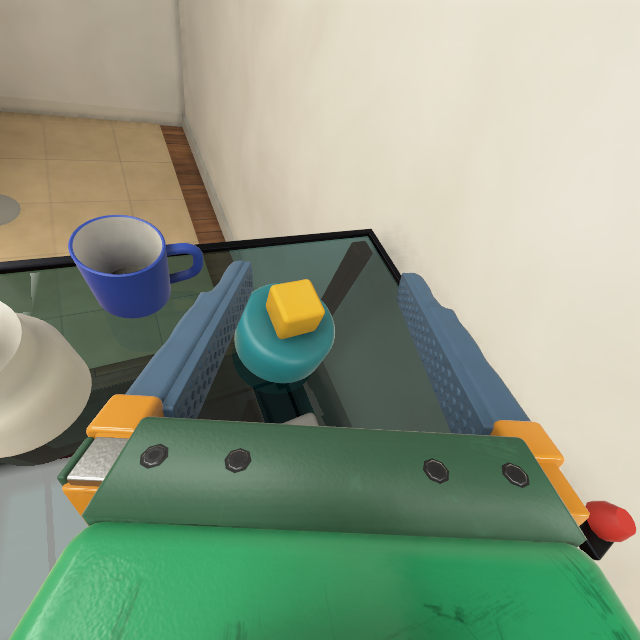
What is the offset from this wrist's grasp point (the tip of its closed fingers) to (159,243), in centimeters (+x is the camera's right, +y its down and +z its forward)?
(-16.7, -5.6, 14.0)

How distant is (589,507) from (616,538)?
2.2 centimetres

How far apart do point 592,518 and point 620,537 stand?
0.02 meters

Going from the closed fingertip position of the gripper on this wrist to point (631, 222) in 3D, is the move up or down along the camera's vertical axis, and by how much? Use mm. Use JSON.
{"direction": "up", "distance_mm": 65}

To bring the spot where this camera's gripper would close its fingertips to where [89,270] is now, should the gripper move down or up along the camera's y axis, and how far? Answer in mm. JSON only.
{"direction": "up", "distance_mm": 20}

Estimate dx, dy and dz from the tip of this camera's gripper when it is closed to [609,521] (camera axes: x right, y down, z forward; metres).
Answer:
(0.223, 0.179, 0.069)

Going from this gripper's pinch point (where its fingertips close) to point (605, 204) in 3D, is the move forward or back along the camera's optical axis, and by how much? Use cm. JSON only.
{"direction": "forward", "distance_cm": 11.4}

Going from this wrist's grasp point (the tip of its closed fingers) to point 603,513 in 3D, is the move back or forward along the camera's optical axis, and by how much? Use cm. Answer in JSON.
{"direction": "forward", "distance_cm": 7.3}

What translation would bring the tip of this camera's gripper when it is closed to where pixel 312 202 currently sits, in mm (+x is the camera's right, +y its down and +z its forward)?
(-22, -268, 575)

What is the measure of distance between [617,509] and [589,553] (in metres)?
0.04

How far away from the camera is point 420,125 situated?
1.424 feet

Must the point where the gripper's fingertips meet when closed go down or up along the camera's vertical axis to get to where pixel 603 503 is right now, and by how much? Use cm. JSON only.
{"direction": "down", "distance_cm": 17.1}

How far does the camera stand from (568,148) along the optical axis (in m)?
0.30

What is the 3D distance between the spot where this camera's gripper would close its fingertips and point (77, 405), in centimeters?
24.9

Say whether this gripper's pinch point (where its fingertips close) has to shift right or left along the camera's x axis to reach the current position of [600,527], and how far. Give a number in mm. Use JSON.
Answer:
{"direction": "right", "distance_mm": 219}

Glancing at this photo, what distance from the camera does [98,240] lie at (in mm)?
298

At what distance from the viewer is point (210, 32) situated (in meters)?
1.13

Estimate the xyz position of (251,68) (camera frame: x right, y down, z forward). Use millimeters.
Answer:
(-201, -739, 885)

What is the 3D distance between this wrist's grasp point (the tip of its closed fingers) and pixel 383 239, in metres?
0.42

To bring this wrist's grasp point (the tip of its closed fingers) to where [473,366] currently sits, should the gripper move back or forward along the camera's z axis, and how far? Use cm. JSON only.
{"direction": "back", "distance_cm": 6.8}
